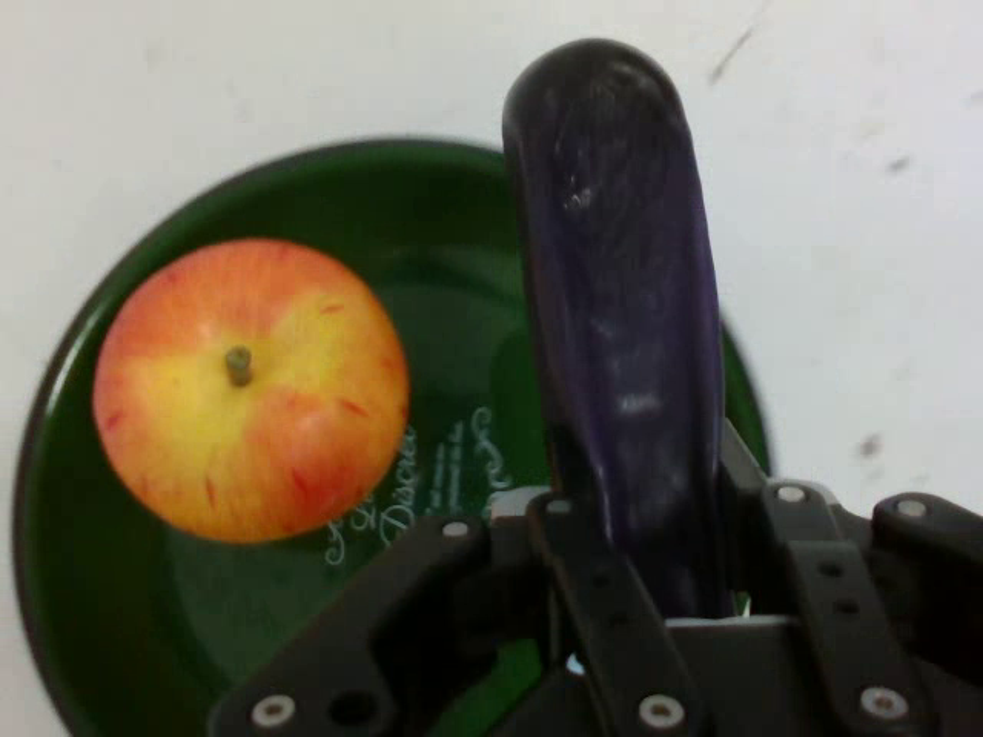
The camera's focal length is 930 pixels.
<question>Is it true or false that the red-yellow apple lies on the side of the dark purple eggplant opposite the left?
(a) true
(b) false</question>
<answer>b</answer>
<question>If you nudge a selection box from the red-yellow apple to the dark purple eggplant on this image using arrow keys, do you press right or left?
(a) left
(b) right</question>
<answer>b</answer>
